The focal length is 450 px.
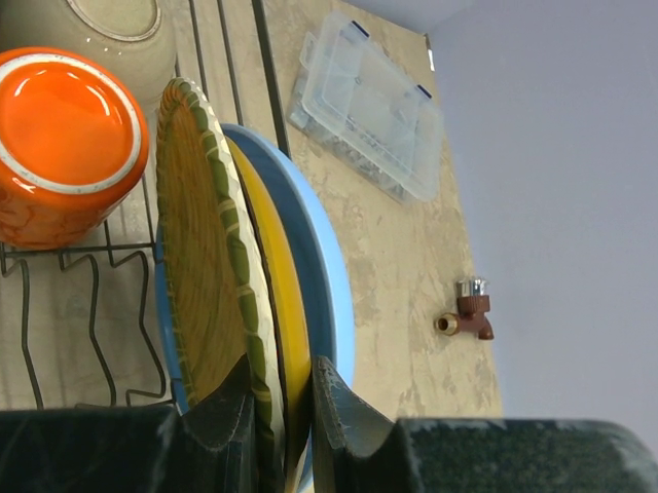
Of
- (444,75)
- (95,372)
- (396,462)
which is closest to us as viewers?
(396,462)

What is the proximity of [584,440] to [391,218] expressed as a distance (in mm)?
513

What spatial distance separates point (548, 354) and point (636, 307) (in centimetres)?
11.7

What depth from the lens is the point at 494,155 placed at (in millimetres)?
638

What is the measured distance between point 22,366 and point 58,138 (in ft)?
0.50

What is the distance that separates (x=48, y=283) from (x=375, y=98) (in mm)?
390

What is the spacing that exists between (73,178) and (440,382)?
46.9 centimetres

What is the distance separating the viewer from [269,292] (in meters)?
0.11

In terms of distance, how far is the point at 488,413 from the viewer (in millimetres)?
602

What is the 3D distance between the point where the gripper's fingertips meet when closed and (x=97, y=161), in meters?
0.14

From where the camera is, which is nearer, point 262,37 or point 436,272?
point 262,37

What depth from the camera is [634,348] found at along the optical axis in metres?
0.54

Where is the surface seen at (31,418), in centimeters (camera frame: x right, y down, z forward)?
(-2.2, 1.3, 3.1)

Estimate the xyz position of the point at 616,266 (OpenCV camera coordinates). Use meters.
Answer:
(0.336, 0.024, 0.547)

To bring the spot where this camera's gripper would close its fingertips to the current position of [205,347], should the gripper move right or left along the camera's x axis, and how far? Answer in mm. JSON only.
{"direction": "left", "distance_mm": 40}

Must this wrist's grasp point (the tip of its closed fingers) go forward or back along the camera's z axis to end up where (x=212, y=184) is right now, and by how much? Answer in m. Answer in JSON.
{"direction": "back", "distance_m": 0.034}

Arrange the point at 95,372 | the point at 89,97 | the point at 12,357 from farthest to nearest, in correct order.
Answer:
the point at 95,372, the point at 12,357, the point at 89,97

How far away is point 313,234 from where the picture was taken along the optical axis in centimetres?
17.2

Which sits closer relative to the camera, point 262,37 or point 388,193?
point 262,37

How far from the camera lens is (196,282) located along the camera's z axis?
0.19m

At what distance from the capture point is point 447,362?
56.0cm

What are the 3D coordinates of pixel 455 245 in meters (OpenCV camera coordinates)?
(0.172, -0.001, 0.626)

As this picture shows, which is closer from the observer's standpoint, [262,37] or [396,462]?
[396,462]

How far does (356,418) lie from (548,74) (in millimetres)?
629

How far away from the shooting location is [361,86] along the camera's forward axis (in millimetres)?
502

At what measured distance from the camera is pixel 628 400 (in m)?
0.54

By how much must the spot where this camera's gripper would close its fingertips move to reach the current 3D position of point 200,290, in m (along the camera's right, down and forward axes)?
(-0.041, -0.019, 0.042)
